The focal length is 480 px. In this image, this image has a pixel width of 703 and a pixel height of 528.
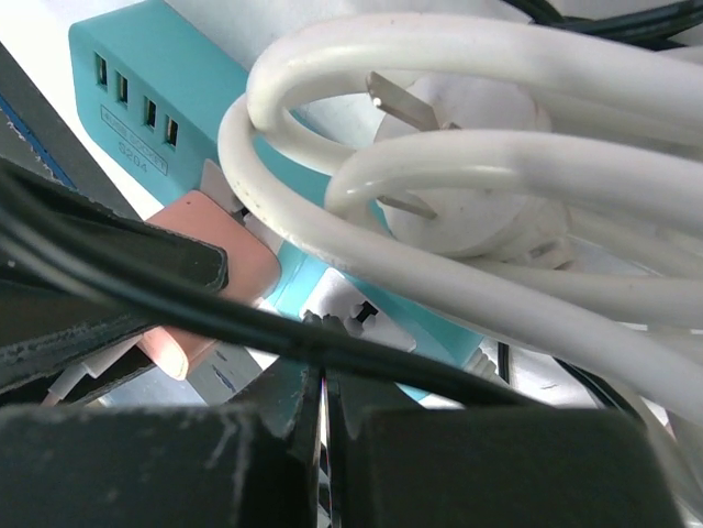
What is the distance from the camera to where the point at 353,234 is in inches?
2.53

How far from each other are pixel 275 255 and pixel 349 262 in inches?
3.45

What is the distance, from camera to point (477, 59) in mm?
63

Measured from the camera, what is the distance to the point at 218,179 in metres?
0.143

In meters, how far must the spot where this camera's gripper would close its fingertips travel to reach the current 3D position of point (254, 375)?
0.159

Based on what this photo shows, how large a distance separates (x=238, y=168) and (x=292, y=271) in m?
0.076

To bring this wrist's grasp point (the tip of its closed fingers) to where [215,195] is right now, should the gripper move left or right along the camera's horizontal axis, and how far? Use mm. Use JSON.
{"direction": "left", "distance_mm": 34}

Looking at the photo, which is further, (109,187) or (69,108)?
(109,187)

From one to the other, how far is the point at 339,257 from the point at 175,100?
101mm

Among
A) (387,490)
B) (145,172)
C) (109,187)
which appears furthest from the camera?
(109,187)

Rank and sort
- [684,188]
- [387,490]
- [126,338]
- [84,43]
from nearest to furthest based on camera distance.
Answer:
[387,490] → [684,188] → [126,338] → [84,43]

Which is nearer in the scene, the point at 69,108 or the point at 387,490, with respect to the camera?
the point at 387,490

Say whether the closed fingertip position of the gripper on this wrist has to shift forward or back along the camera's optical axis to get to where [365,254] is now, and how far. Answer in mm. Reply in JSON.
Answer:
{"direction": "back", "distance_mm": 86}

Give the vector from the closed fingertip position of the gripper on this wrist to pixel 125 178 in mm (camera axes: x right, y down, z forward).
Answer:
(-108, -63, 90)

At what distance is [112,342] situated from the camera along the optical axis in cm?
11.7

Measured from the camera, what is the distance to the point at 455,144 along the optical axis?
0.062 m

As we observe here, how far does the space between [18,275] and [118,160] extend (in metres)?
0.077

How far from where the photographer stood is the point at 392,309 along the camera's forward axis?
4.99 inches

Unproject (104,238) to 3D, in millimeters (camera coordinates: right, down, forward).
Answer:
(-65, -7, 122)

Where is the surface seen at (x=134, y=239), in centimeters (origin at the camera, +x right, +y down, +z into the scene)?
(-5.9, -0.7, 12.5)

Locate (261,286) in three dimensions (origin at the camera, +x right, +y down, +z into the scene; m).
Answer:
(-0.028, 0.007, 0.146)

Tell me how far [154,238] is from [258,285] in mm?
34

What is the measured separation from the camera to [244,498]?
0.034 metres

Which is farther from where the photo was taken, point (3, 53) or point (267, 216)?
point (3, 53)

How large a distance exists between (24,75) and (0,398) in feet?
0.659

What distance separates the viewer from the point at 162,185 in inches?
6.39

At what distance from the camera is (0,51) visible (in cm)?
24.6
